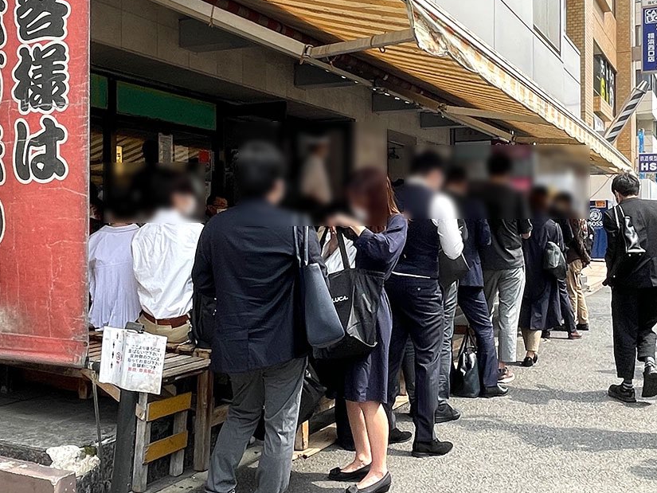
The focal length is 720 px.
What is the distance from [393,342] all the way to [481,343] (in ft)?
6.09

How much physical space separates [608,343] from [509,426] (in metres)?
4.27

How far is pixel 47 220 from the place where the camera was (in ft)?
12.4

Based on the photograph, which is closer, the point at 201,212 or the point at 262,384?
the point at 262,384

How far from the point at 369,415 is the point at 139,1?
411cm

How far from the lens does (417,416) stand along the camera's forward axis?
4855 mm

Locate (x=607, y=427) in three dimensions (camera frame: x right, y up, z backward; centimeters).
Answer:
(217, -141, -557)

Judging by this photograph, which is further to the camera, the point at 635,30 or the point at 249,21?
the point at 635,30

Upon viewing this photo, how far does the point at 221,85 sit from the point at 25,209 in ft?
13.3

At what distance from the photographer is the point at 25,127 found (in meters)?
3.85

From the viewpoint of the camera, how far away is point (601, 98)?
80.4 ft

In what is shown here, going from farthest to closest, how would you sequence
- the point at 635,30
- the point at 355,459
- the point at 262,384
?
the point at 635,30 → the point at 355,459 → the point at 262,384

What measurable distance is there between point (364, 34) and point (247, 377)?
9.23 ft

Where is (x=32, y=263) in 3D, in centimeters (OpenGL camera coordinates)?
(-157, -9, -387)

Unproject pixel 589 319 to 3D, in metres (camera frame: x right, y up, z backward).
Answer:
(4.30, -1.20, -11.73)

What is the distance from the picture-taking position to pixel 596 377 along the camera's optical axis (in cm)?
730

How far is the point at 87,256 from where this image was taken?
3813mm

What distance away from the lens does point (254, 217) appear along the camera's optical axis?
3.42 m

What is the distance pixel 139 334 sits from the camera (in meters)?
3.34

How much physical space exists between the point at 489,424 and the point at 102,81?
4.57 metres

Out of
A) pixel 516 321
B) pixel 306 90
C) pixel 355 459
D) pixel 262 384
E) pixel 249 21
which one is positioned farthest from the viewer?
pixel 306 90

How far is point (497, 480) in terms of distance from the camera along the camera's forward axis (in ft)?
14.6

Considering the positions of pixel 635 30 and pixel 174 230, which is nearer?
pixel 174 230
